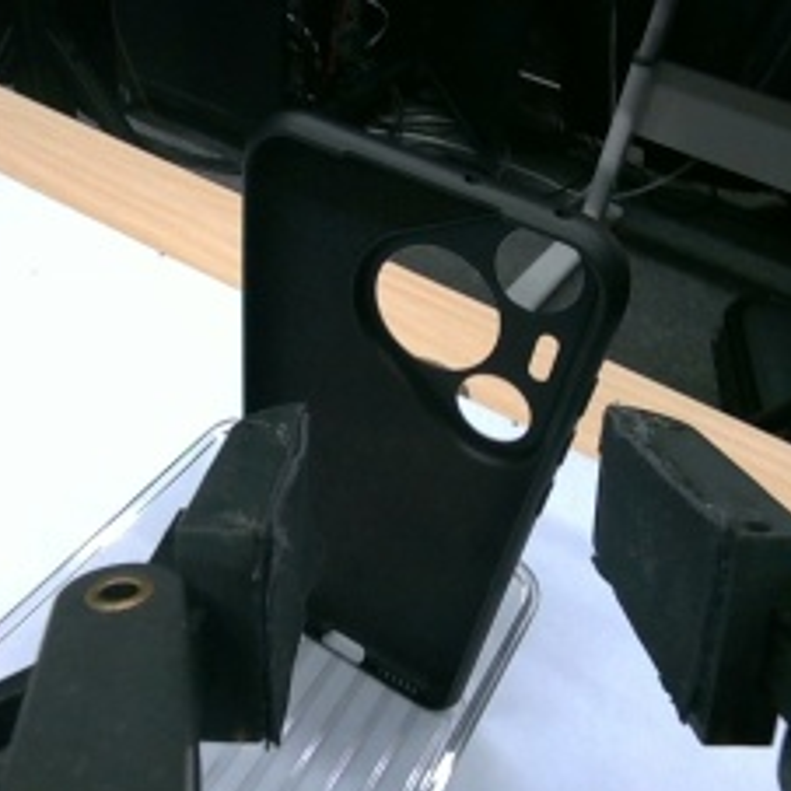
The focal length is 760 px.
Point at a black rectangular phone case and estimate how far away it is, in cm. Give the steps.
Location: (432, 481)
Edges: (246, 361), (550, 479)
Span in the image = √((550 − 246)² + (479 − 361)²) = 326 px
Real span ≈ 7.5 cm
Depth = focal length × real span ÷ span in the image = 760 × 7.5 ÷ 326 = 17.5 cm
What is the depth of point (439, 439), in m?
0.171
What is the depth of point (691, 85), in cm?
141.4
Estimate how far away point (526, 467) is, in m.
0.164
